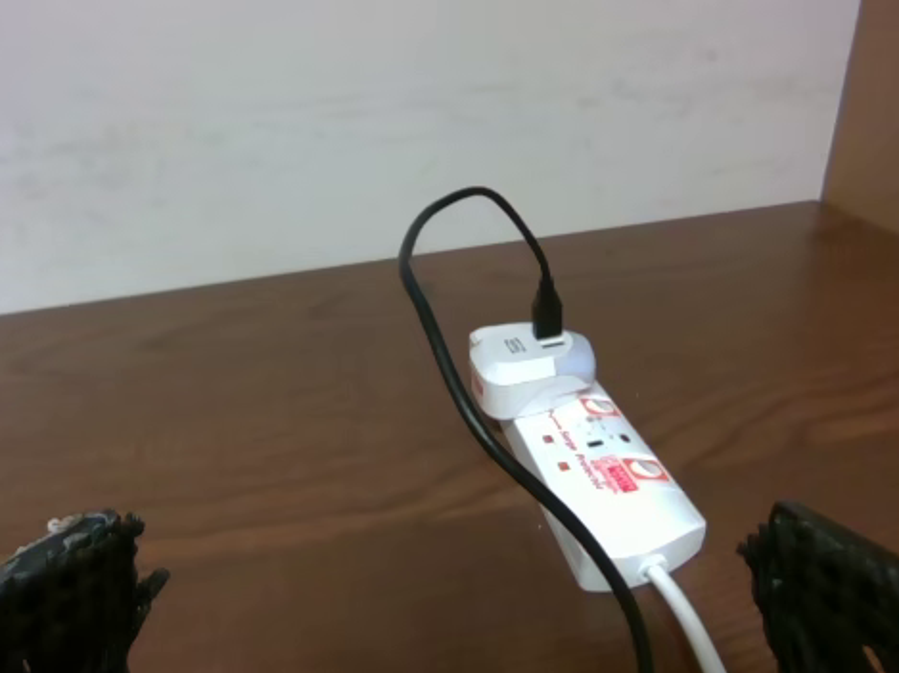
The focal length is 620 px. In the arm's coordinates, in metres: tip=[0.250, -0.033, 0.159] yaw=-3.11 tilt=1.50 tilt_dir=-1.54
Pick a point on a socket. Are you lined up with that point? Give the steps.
Socket: at (602, 461)
Where the gripper would land if it went straight down: below the image
Offset right in the image ≈ 0.074 m
Offset up in the image ≈ 0.183 m
Image right, in the arm's axes = (cos(yaw), sin(yaw)) = (cos(-3.11), sin(-3.11)) = (-1.000, -0.032)
Image up, in the arm's axes = (-sin(yaw), cos(yaw)) = (0.032, -1.000)
Move = offset right · image right + offset up · image up = 0.074 · (-1.000, -0.032) + 0.183 · (0.032, -1.000) = (-0.068, -0.185) m
Goal = tip + move = (0.250, -0.033) + (-0.068, -0.185) = (0.182, -0.218) m
Distance to move = √((-0.068)² + (-0.185)²) = 0.197 m
Lined up (within 0.02 m)? 0.197 ≥ 0.02, so no
